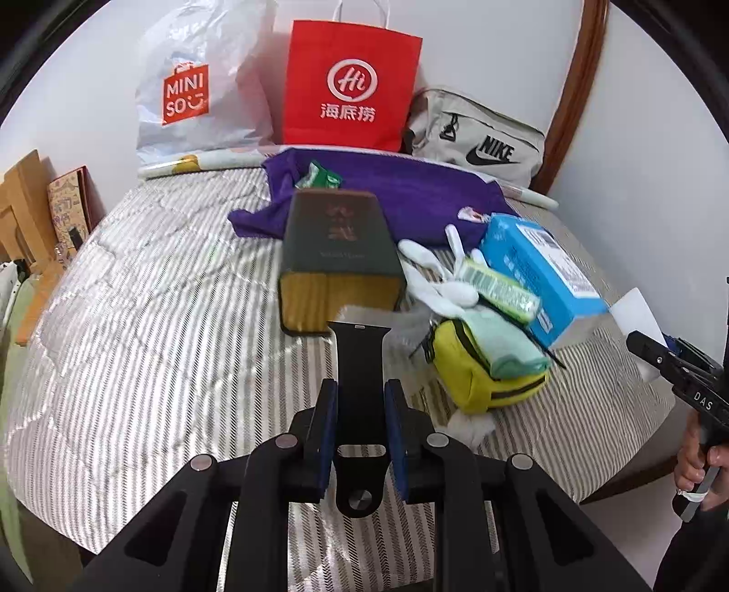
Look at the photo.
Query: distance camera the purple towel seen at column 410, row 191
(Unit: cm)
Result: about 39.6cm
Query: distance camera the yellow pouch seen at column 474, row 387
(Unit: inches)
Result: about 6.1in
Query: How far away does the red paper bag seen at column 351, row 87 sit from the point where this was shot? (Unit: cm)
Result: about 36.4cm
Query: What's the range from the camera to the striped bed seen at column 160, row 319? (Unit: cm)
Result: about 18.7cm
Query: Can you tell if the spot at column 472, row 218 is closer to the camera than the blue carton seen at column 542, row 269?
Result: no
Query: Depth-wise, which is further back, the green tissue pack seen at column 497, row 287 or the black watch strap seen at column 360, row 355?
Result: the green tissue pack
